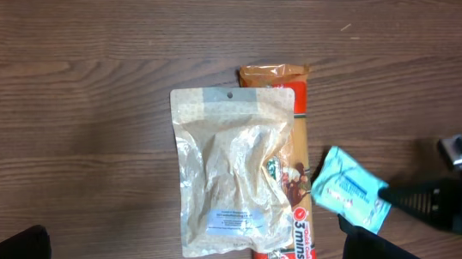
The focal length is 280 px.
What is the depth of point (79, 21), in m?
0.365
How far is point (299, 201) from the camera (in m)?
0.372
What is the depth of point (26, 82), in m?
0.359
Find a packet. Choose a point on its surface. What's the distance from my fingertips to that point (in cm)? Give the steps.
Where the fingertips would meet: pixel (190, 241), depth ≈ 9.5 cm
Packet: pixel (232, 122), depth ≈ 37.2 cm
Forward = object depth - fingertip depth = 37.2 - 9.5 = 27.7 cm
Right of the fingertips ≈ 5.3 cm
Down from the fingertips ≈ -6.2 cm
Total distance = √(forward² + right² + down²) = √(27.7² + 5.3² + (-6.2)²) = 28.9 cm
